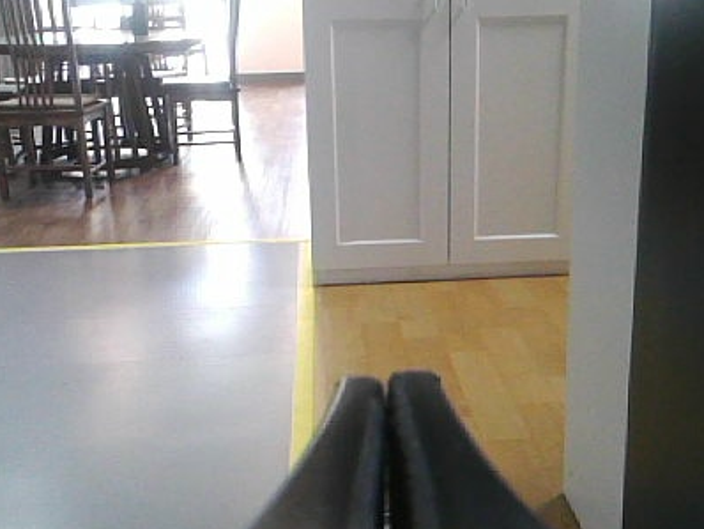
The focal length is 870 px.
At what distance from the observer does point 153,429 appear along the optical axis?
77.14 inches

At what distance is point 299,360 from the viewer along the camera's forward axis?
2187mm

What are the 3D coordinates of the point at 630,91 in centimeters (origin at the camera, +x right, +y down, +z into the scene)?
(38.9, -24.1, 118.6)

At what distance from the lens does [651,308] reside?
3.492 ft

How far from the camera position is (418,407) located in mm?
104

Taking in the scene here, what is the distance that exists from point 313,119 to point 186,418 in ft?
2.99

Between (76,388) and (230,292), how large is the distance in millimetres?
649

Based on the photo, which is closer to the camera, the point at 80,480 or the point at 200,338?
the point at 80,480

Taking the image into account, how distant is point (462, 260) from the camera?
2556 millimetres

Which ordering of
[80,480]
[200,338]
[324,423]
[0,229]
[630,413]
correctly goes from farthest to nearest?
1. [0,229]
2. [200,338]
3. [80,480]
4. [630,413]
5. [324,423]

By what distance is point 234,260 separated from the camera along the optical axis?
2.94 m

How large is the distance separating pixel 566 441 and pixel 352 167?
3.701ft

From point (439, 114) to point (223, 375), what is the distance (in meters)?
0.94

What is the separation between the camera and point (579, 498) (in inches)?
61.27

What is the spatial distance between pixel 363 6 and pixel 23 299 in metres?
1.42

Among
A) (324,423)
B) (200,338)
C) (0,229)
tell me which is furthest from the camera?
(0,229)

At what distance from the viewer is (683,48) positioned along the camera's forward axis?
0.90 metres

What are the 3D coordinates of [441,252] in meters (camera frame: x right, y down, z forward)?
(0.264, -0.034, 2.550)

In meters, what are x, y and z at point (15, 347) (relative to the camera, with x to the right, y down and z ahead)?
(-0.926, 0.228, 2.437)

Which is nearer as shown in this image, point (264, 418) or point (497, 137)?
point (264, 418)

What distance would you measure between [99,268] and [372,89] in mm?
1200

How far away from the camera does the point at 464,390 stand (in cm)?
197.6

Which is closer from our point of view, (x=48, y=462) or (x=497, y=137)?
(x=48, y=462)
